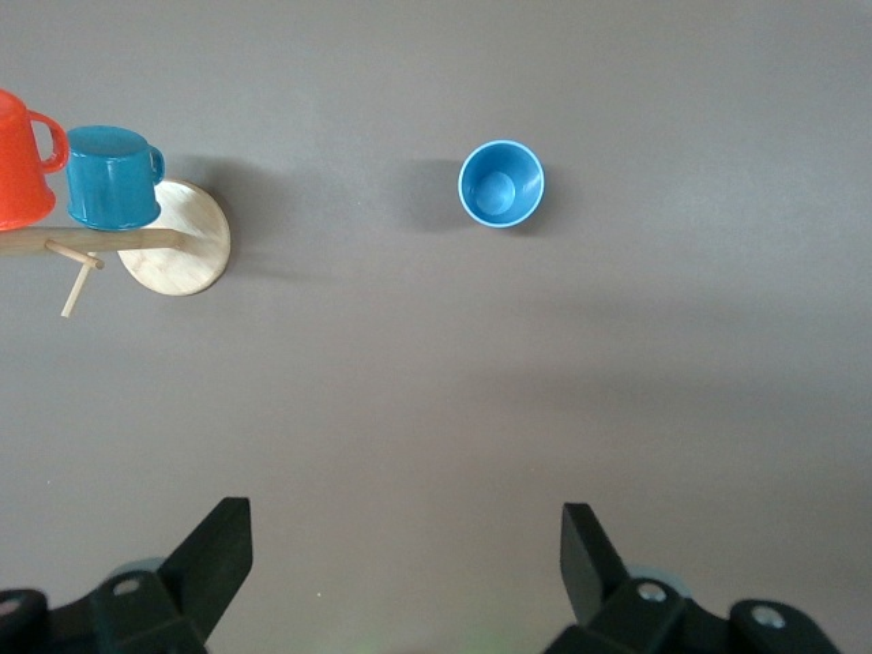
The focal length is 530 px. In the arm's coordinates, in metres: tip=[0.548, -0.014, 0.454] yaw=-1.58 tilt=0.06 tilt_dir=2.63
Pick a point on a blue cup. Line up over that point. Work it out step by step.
Blue cup: at (113, 169)
Spot straight below the gripper: (442, 331)
Error right in the picture ≈ -0.270 m
Error up in the picture ≈ 0.165 m
Picture right, in the arm's axes = (cos(yaw), sin(yaw)) = (cos(-1.58), sin(-1.58)) = (-0.009, -1.000)
Picture up, in the arm's axes = (-sin(yaw), cos(yaw)) = (1.000, -0.009)
Move = error right × picture right + error up × picture up = -0.270 × (-0.009, -1.000) + 0.165 × (1.000, -0.009) = (0.167, 0.269) m
New position = tip + move = (0.548, -0.014) + (0.167, 0.269) = (0.715, 0.255) m
Length of the move = √(0.167² + 0.269²) = 0.317 m
Lined up before the move (within 0.02 m)? 0.317 ≥ 0.02, so no
